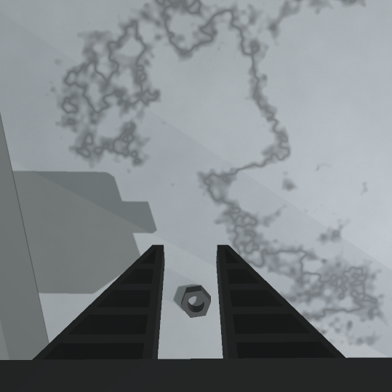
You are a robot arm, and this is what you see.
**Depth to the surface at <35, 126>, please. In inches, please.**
Approx. 9.6 in

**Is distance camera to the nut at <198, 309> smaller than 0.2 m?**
No

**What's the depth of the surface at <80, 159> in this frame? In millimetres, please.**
Approx. 245 mm

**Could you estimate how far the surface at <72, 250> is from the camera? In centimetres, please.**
Approx. 25.5 cm

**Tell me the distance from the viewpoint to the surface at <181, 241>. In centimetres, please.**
Approx. 25.2 cm

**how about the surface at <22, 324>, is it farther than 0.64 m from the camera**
Yes

